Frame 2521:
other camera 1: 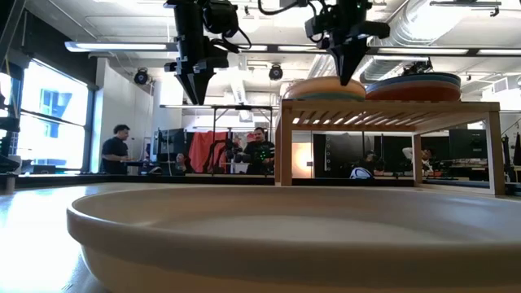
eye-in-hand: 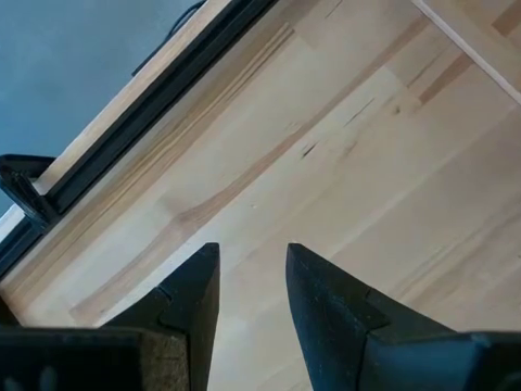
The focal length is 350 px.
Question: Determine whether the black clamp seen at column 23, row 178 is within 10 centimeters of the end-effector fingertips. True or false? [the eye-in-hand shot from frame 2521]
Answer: False

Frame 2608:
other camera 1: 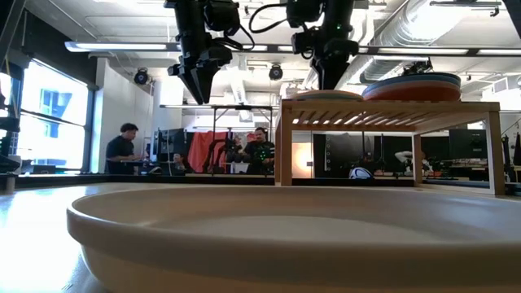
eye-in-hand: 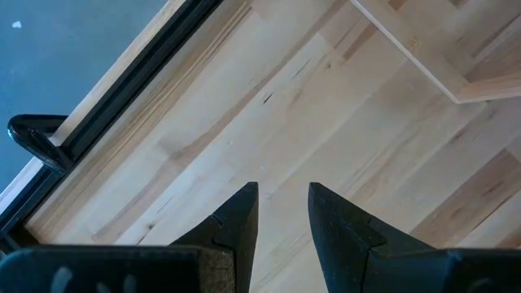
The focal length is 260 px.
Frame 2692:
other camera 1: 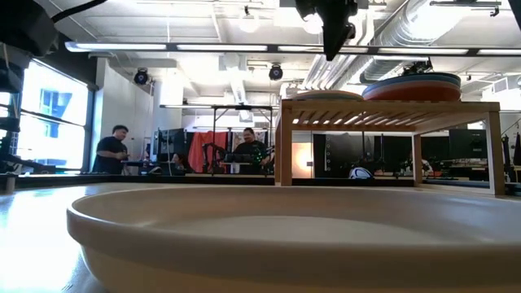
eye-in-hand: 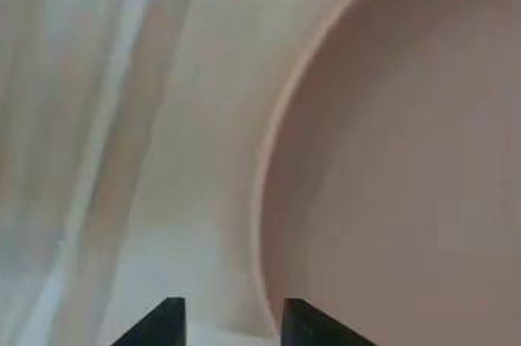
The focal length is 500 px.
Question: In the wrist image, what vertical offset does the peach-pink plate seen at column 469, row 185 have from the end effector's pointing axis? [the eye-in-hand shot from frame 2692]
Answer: Up: 0.7 centimeters

